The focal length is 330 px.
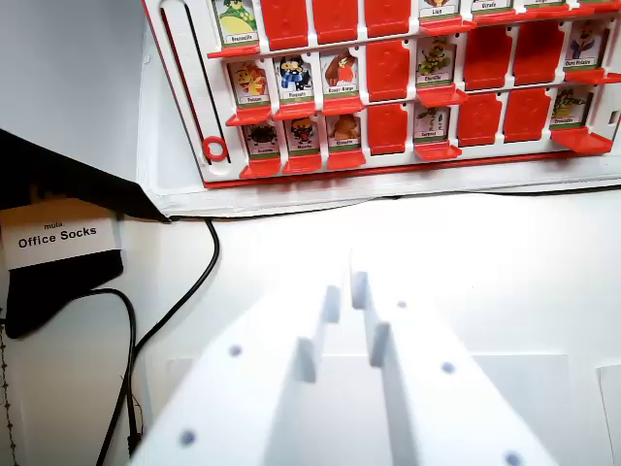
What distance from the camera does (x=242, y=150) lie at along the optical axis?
263mm

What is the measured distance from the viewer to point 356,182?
0.28 m

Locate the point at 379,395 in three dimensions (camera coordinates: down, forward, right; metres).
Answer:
(0.127, 0.243, 0.049)

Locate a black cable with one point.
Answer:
(184, 296)

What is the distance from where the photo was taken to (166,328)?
10.92 inches

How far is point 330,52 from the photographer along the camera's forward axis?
22.7 centimetres

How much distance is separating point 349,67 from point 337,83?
0.01 meters

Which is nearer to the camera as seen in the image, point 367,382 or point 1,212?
point 367,382

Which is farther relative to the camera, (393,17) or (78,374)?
(78,374)

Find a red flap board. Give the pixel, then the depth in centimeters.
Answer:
(387, 167), 26.9 centimeters

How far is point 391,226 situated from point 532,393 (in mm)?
152

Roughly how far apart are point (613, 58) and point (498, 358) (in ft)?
0.72

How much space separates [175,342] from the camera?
0.27m

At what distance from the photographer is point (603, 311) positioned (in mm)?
243

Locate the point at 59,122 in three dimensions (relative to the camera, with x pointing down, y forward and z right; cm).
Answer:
(-6.1, 21.1, -15.8)

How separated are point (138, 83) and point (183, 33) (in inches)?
4.92

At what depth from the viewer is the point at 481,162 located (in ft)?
0.87

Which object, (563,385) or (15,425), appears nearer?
(563,385)

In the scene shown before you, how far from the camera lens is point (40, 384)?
0.28 meters
